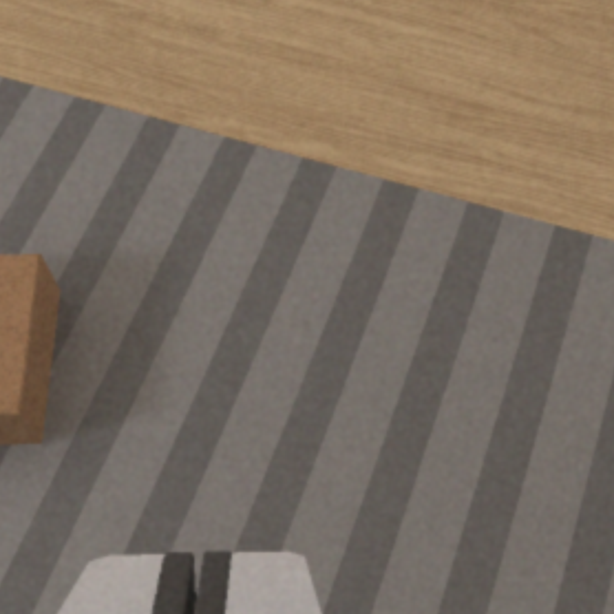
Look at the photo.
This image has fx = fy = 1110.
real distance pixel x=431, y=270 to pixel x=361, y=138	113.1 cm
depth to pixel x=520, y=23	166.5 cm
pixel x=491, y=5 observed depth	168.6 cm
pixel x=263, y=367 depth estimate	45.9 cm
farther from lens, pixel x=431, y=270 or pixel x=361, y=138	pixel x=361, y=138
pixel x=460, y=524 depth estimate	42.3 cm
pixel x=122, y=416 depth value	45.3 cm
